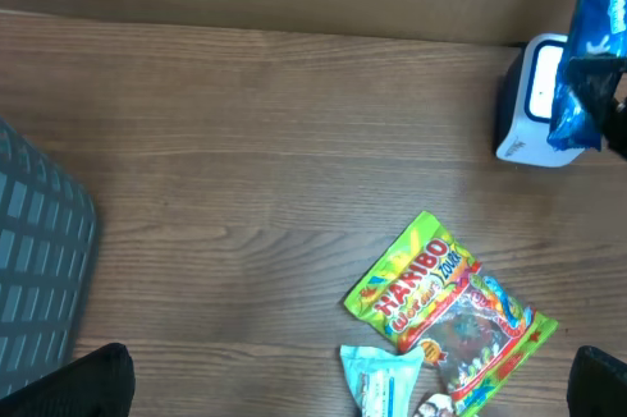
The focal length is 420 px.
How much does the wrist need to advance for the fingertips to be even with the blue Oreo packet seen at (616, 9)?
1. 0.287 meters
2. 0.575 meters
1.
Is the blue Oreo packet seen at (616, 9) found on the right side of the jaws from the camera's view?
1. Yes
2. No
1.
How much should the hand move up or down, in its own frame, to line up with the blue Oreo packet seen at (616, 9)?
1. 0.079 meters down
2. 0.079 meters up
2.
